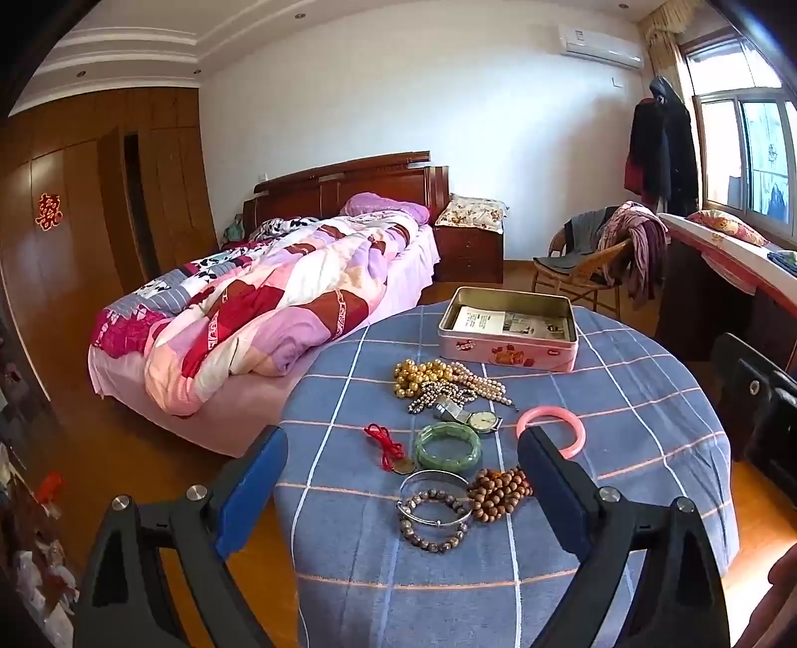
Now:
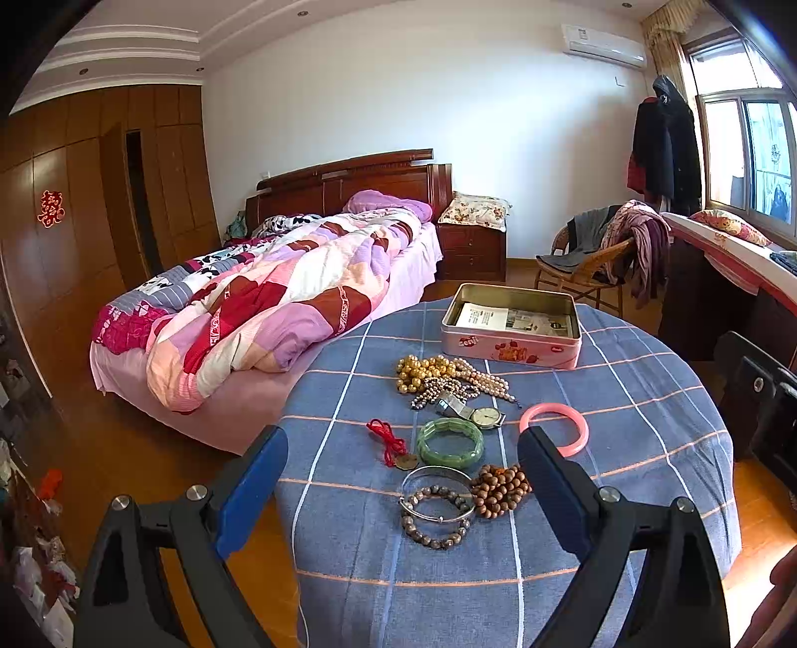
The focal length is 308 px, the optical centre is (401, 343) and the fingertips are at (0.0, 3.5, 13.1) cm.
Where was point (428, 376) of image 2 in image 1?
[425, 380]
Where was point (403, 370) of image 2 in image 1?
[401, 374]
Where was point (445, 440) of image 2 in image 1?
[443, 444]
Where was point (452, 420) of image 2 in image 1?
[449, 424]
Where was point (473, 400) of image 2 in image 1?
[471, 403]
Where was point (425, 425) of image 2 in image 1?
[422, 429]
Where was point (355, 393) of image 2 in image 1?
[353, 397]
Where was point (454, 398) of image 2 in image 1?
[451, 402]
